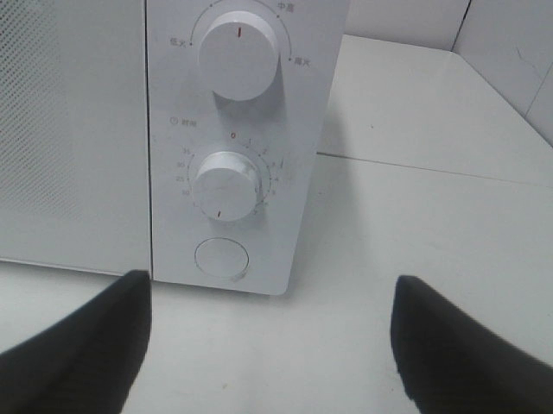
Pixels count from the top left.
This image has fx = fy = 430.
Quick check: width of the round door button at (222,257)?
Around 0.034 metres across.

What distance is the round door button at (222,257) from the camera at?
Maybe 0.280 metres.

